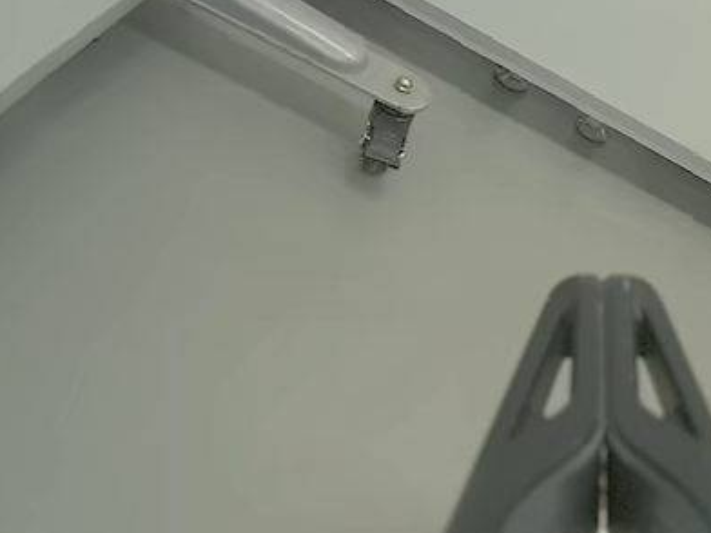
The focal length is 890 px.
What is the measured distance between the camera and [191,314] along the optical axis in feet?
2.17

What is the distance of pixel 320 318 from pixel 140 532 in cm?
20.4

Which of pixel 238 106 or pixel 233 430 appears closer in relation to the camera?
pixel 233 430

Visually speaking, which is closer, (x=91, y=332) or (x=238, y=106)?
(x=91, y=332)

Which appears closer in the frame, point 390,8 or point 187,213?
point 187,213

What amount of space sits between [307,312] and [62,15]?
0.25m

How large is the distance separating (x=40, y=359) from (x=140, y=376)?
5.9 centimetres

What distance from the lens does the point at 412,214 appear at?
0.78 meters

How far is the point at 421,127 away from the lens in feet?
2.82

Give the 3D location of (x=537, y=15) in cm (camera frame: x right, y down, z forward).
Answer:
(16.5, -23.0, 80.6)

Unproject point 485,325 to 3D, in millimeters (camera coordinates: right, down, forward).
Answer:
(105, 47, 723)

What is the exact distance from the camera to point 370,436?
0.63 metres

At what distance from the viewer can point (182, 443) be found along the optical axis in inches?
23.50

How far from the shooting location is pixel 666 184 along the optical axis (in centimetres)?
90.8

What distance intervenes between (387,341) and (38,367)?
23.1 centimetres

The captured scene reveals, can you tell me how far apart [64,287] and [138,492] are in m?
0.16

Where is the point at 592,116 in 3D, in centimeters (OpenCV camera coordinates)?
(22.8, -14.7, 84.7)

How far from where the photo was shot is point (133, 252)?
68.4 centimetres

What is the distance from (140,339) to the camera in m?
0.64

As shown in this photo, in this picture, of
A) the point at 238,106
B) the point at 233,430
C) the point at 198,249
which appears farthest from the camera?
the point at 238,106

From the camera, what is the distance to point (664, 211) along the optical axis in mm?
881

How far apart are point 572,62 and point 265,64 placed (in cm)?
27.9

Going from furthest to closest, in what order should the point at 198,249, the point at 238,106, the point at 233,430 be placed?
1. the point at 238,106
2. the point at 198,249
3. the point at 233,430
